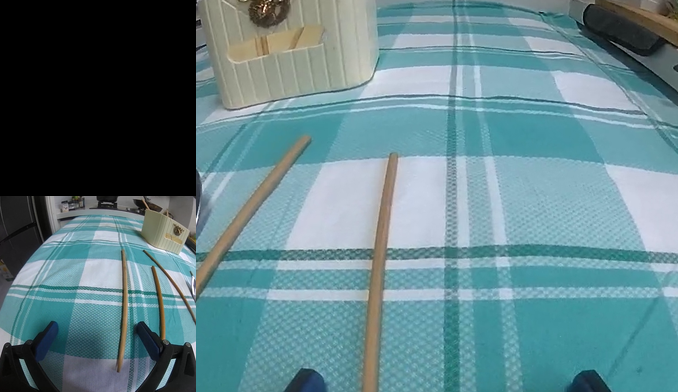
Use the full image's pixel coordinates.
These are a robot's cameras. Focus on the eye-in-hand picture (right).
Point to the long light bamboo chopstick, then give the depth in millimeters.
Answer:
(376, 337), 120 millimeters

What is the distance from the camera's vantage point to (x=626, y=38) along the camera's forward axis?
419 millimetres

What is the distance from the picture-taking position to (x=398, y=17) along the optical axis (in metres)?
0.60

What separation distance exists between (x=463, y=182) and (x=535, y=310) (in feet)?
0.28

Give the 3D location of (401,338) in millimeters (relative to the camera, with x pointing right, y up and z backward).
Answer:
(-13, -51, -120)

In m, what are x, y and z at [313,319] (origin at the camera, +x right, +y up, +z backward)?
(-0.048, -0.046, -0.126)

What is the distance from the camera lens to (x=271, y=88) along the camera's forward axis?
299 mm

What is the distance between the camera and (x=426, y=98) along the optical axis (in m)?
0.28

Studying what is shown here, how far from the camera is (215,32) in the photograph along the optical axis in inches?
10.02

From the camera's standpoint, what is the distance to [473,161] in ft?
0.68

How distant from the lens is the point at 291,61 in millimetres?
286

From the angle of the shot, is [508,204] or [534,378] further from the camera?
[508,204]

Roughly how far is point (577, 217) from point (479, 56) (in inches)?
10.71

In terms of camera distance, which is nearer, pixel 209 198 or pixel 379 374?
pixel 379 374

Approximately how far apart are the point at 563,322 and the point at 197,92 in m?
0.49

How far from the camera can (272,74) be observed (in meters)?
0.29

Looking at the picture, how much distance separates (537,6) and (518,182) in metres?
0.64

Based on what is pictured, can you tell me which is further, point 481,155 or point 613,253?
point 481,155
